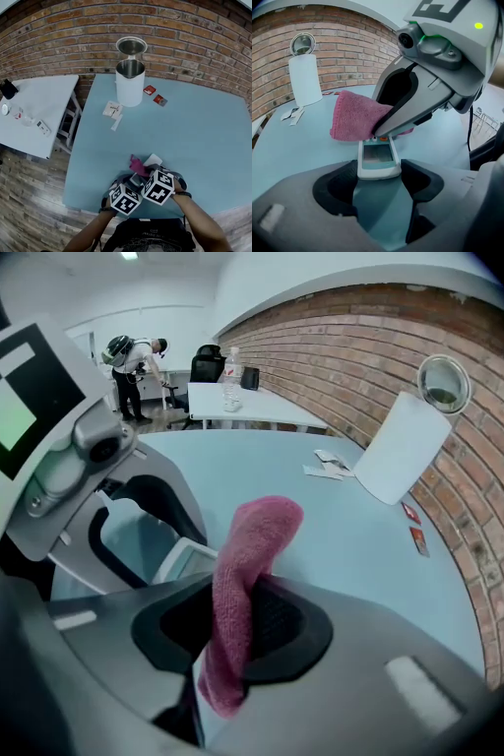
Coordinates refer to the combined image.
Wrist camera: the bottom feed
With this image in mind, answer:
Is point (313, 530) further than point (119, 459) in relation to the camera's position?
Yes

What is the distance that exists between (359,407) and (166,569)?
0.765 m

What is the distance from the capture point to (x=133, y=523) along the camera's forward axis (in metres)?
0.145

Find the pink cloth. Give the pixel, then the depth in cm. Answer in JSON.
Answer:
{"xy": [248, 576], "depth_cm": 8.3}

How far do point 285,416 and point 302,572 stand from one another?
24.86 inches

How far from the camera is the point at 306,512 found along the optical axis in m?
0.211

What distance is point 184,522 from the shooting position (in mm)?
126

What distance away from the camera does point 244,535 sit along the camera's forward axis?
96mm

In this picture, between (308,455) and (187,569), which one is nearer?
(187,569)

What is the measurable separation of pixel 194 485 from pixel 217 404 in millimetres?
491

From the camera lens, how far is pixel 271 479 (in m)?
0.245

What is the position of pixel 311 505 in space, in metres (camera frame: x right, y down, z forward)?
(0.092, 0.003, 0.224)

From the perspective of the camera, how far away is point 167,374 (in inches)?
83.02

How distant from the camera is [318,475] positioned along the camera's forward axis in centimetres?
28.2

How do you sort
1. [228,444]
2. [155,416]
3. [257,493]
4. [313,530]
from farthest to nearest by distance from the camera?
[155,416] > [228,444] > [257,493] > [313,530]

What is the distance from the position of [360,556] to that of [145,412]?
139.82 inches

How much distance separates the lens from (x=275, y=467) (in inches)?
10.60

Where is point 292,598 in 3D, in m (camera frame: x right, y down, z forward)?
(0.022, 0.048, 0.068)
